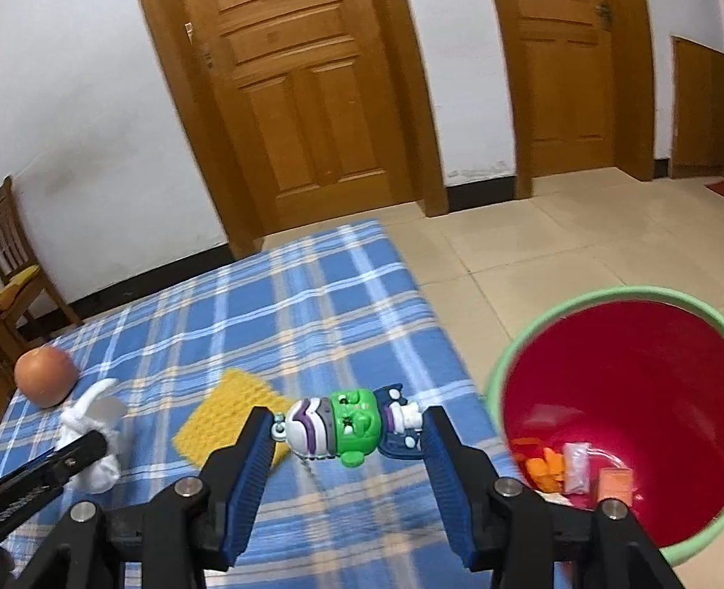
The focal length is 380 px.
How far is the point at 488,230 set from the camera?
146.6cm

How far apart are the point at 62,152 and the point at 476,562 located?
6.134ft

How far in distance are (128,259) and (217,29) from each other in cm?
114.2

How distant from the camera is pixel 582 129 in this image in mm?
1677

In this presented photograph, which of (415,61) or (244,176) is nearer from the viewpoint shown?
(415,61)

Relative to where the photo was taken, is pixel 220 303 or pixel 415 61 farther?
pixel 415 61

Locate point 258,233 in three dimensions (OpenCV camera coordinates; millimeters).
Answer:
(-493, -297, 1748)

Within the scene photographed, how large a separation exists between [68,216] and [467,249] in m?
1.77

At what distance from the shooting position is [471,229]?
1496 mm

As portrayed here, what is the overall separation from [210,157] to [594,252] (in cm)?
154.8

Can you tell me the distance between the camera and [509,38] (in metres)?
1.21

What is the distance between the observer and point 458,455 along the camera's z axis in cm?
8.7

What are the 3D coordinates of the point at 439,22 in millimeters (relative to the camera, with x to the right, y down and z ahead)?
(308, -1058, 1158)

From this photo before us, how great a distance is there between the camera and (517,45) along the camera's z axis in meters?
1.23

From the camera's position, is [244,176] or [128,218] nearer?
[128,218]

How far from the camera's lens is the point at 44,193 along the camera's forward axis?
4.054 ft

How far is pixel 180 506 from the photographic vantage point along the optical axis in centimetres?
6.3
